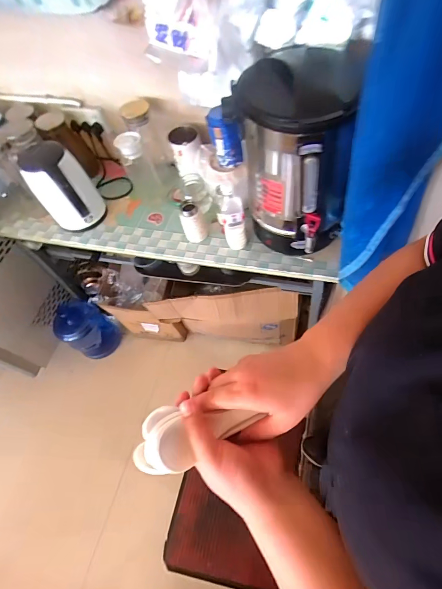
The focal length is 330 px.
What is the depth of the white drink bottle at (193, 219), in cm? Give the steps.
Opposite edges: (185, 201), (200, 243)
Real size ≈ 13.6 cm
Apparent size = √((200 - 185)² + (243 - 201)²) = 45 px
Depth = focal length · real size / apparent size = 330 · 13.6 / 45 = 99.7 cm
